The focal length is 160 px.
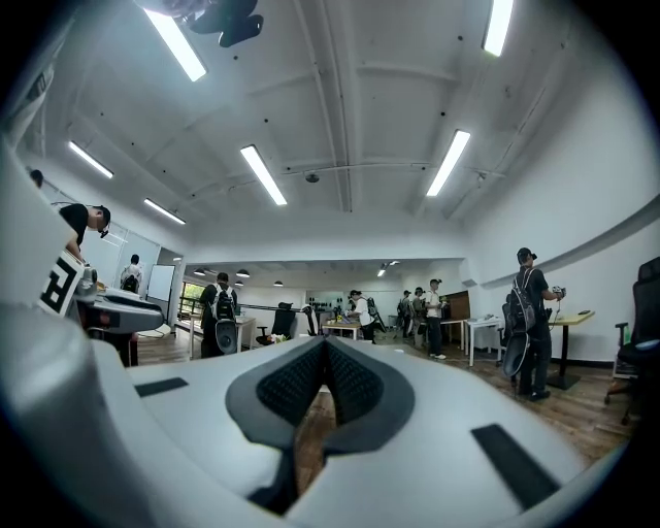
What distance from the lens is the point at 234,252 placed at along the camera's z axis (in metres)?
3.888

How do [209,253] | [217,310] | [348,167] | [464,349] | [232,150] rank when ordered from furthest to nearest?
[209,253], [464,349], [232,150], [348,167], [217,310]

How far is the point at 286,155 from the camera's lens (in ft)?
7.868

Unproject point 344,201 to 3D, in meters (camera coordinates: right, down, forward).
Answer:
(0.355, -1.366, 3.423)

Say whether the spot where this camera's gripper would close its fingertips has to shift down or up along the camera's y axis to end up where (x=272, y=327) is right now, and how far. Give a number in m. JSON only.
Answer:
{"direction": "down", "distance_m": 1.298}

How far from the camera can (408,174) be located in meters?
2.555

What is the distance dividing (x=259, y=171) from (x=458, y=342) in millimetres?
5894

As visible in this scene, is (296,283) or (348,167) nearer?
(348,167)

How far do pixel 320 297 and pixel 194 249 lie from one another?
188.58 inches

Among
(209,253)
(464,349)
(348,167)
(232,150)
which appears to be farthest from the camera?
(209,253)

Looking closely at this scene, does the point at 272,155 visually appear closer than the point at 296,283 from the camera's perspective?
Yes

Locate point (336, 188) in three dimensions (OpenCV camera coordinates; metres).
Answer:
(0.155, -1.567, 3.157)

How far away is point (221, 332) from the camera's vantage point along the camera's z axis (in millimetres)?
1635

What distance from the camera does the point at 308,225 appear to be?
12.235ft

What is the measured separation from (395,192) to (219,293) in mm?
3699

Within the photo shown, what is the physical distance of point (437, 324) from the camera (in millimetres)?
2873

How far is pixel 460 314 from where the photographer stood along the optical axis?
3.235 m

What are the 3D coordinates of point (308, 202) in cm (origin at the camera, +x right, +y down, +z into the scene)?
(-50.6, -144.1, 367.3)

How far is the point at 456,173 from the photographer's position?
7.142ft

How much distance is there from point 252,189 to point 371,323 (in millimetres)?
4076

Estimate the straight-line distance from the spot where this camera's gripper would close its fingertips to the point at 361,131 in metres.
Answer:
2.704

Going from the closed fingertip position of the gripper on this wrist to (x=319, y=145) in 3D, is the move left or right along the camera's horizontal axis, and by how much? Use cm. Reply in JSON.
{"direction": "left", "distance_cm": 16.2}

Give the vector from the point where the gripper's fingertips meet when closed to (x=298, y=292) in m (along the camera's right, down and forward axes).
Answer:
(-1.160, 1.127, 5.641)

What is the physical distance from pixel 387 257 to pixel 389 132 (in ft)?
7.659

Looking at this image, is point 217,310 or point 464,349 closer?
point 217,310

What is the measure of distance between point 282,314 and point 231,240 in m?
2.664

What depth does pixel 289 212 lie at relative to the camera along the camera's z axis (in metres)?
3.909
